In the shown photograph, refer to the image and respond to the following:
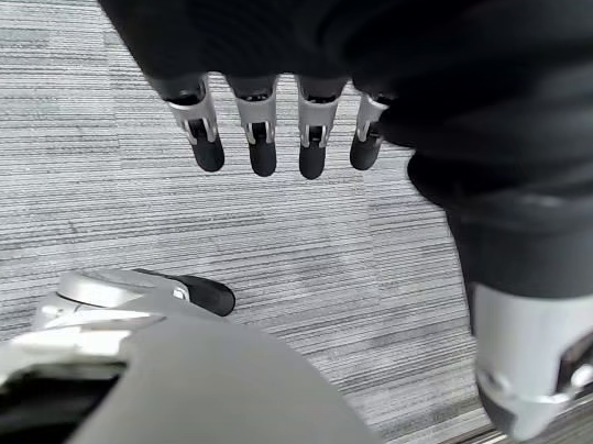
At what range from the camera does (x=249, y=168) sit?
2.174 feet

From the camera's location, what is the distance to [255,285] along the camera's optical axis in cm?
64.2

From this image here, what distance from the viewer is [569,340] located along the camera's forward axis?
0.223ft

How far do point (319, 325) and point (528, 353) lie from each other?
0.625 meters

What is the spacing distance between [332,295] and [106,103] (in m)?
0.525

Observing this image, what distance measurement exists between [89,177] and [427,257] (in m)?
0.675

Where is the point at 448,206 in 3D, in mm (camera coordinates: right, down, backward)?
(30, -3, -67)

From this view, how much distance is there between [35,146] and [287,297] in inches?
18.85

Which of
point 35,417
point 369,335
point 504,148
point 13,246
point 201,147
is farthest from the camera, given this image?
point 369,335

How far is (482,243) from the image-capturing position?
65 mm

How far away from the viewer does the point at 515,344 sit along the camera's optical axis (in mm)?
73

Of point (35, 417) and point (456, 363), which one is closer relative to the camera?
point (35, 417)

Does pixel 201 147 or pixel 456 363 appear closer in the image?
pixel 201 147

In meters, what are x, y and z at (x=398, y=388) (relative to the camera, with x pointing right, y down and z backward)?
(0.219, 0.358, -0.707)

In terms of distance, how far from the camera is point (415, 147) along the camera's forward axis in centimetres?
6.4

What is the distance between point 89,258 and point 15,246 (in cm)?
10.0

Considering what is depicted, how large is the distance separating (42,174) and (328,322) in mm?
550

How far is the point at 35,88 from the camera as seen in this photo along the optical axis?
1.896 ft

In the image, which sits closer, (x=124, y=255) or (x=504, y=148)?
(x=504, y=148)

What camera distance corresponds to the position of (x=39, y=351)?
0.096 meters

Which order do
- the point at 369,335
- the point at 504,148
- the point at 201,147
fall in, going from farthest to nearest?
the point at 369,335
the point at 201,147
the point at 504,148

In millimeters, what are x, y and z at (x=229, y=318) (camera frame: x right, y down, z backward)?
(-121, 175, -618)

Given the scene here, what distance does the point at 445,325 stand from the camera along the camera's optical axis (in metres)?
0.762
